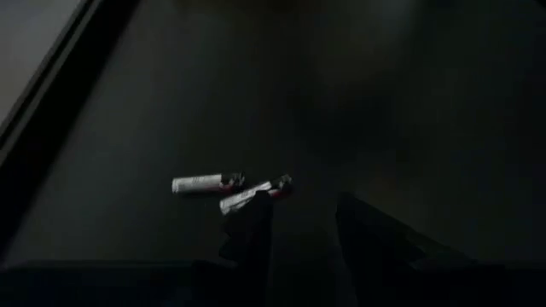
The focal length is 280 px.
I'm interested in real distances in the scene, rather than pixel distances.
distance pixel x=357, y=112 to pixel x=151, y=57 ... 0.167 m
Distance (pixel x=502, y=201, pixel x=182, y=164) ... 0.194 m
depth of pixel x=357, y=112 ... 0.184 m
